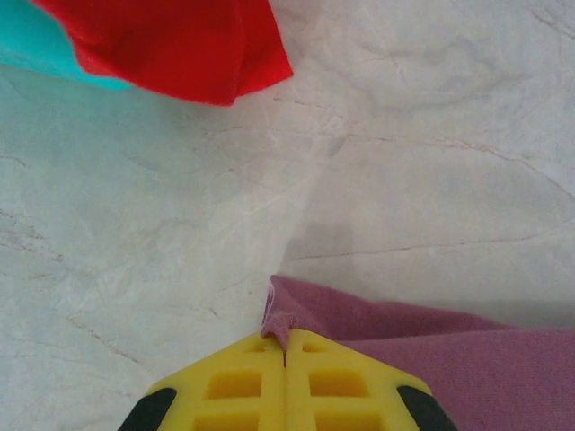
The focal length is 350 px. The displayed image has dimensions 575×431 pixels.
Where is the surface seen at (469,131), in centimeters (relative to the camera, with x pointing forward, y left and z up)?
(14.7, -7.9, 3.6)

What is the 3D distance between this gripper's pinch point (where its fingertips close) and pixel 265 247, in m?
0.062

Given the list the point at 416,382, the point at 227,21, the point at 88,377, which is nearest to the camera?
the point at 416,382

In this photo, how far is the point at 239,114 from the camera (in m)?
0.158

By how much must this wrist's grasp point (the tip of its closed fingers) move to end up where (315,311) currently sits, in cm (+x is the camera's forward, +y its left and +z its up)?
(4.8, -1.3, -0.3)

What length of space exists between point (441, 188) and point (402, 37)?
0.069m

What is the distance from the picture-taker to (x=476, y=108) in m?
0.148

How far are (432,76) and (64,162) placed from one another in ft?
0.562

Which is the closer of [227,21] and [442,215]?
[227,21]

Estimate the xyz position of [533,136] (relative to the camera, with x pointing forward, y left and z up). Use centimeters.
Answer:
(14.5, -10.4, 3.4)

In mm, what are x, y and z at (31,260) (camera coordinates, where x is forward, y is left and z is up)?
(161, 115, -20)

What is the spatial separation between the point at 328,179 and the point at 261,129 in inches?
1.45

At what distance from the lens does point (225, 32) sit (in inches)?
4.36

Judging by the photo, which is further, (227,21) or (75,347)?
(75,347)

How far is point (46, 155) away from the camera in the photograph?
16.5 centimetres

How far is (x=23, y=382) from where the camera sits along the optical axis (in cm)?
15.5

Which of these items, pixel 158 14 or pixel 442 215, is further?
pixel 442 215

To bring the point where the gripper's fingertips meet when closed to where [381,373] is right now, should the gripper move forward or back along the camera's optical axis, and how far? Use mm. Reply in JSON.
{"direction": "back", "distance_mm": 25}

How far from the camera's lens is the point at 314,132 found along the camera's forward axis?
0.505ft

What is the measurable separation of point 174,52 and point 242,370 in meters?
0.078

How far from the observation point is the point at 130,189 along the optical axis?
0.523 ft

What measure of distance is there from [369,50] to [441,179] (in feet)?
0.212

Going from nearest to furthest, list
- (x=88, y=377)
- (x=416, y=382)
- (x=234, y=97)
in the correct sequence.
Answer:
(x=416, y=382), (x=234, y=97), (x=88, y=377)

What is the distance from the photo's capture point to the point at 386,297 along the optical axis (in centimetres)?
14.4

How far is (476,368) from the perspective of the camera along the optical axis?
5.01 inches

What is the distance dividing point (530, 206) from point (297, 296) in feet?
0.333

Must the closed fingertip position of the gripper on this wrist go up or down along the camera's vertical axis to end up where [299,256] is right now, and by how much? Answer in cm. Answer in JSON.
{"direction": "up", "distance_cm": 1.9}
